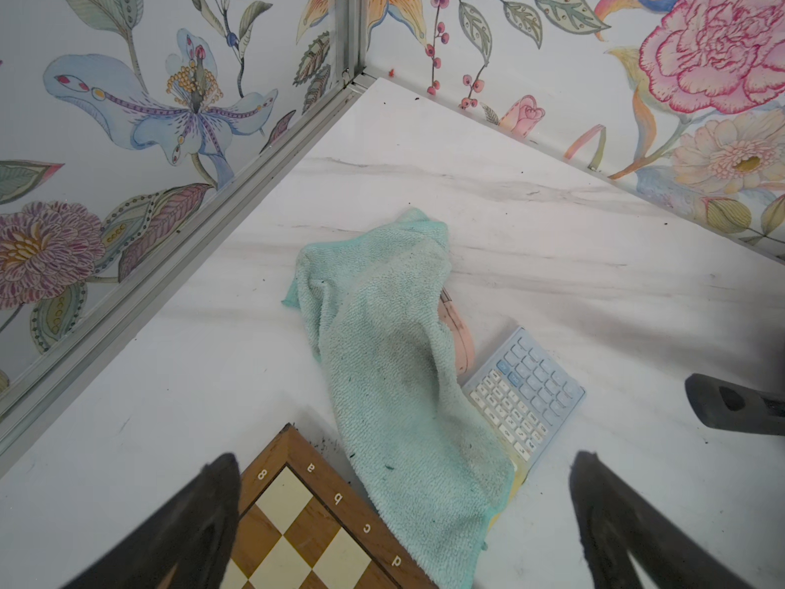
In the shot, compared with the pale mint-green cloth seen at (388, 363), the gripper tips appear lower.
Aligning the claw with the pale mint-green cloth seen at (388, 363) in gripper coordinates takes 1.4 centimeters left and 7.4 centimeters down.
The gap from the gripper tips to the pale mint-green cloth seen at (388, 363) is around 15.4 centimeters.
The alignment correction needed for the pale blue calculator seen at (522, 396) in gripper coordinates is 9.8 centimeters right and 12.1 centimeters down.
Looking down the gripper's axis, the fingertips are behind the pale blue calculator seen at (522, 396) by 15.2 centimeters.
